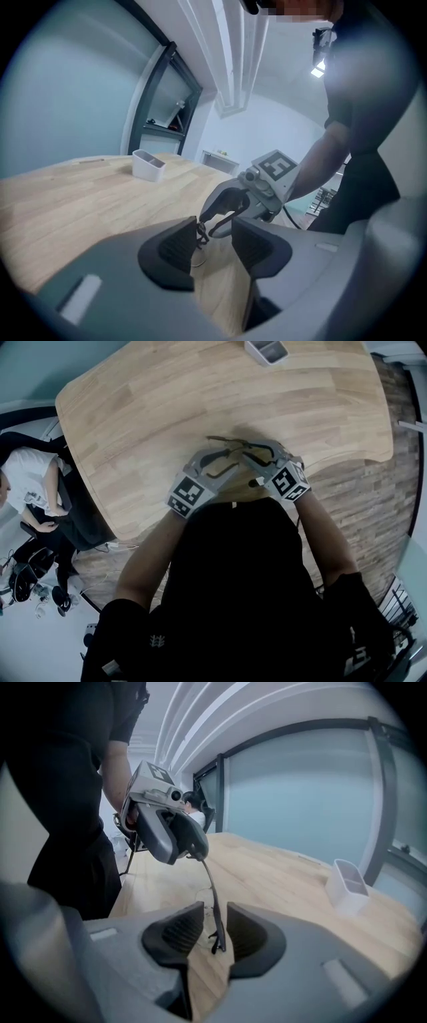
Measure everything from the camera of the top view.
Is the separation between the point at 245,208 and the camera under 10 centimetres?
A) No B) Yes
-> A) No
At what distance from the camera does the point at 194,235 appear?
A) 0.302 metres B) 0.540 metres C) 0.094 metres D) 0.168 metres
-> C) 0.094 metres
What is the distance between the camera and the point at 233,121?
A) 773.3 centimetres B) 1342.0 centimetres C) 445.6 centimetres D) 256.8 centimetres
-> D) 256.8 centimetres
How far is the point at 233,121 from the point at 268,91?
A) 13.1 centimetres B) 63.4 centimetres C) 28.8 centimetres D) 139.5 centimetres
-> D) 139.5 centimetres
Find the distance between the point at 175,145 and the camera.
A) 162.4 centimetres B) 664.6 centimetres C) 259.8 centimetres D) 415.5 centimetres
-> A) 162.4 centimetres
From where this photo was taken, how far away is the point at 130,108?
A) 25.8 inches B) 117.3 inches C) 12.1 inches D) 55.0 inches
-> A) 25.8 inches
